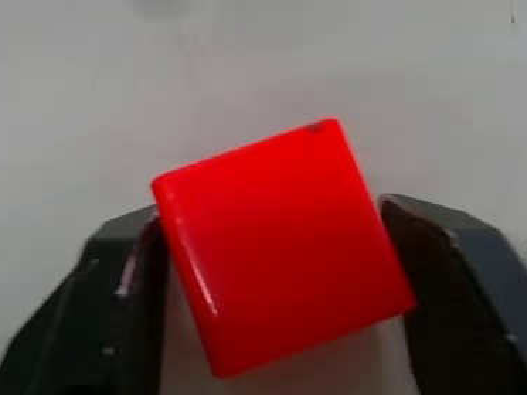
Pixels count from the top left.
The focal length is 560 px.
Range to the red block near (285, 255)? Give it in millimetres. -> The depth is 77 millimetres.
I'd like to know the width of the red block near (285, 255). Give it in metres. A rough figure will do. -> Probably around 0.03 metres.
